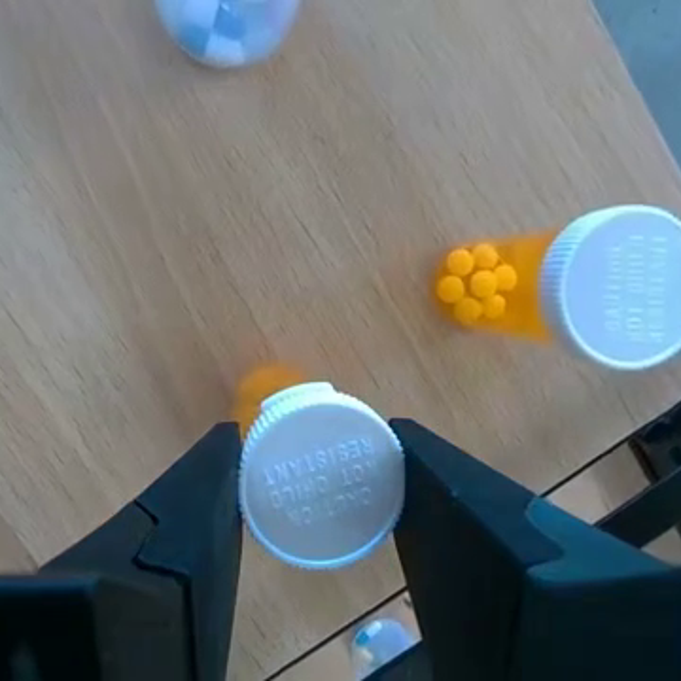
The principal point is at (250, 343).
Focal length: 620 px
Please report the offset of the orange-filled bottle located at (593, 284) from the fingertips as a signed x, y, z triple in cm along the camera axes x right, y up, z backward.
(4.1, 2.7, 1.3)
